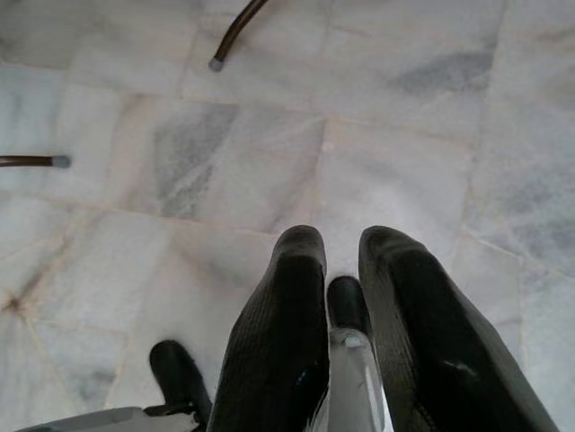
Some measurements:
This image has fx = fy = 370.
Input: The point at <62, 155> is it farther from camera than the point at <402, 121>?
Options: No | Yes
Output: Yes
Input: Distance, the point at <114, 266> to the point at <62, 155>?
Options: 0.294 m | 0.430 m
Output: 0.294 m
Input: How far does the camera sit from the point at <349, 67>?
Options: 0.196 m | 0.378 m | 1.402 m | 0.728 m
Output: 0.728 m
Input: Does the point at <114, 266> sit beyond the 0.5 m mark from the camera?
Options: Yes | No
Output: Yes
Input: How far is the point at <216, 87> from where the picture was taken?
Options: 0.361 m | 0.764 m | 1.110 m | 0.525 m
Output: 0.764 m
